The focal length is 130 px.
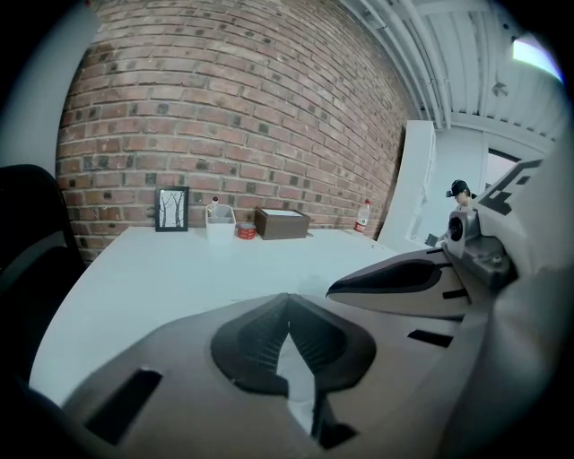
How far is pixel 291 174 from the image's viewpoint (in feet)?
1.87

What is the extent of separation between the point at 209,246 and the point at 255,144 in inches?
15.28

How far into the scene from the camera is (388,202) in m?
1.22

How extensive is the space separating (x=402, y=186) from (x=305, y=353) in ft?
4.86

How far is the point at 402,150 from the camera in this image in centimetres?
105.4

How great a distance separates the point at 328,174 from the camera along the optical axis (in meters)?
0.67

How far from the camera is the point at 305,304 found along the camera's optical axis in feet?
0.29

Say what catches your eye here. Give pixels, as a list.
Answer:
- wet wipe (300, 377)

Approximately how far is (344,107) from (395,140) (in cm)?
79.0

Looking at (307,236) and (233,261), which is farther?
(307,236)

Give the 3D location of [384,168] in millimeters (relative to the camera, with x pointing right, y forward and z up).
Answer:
(823, 953, 512)

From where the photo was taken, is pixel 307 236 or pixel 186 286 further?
pixel 307 236

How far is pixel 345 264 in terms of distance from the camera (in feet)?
1.41

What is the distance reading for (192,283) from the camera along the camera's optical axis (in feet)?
0.74

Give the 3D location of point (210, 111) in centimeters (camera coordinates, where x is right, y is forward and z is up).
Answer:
(-25.2, 32.4, 38.2)

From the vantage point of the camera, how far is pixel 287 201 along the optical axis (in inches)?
24.06

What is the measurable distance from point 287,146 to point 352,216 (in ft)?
2.21

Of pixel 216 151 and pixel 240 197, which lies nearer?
pixel 216 151
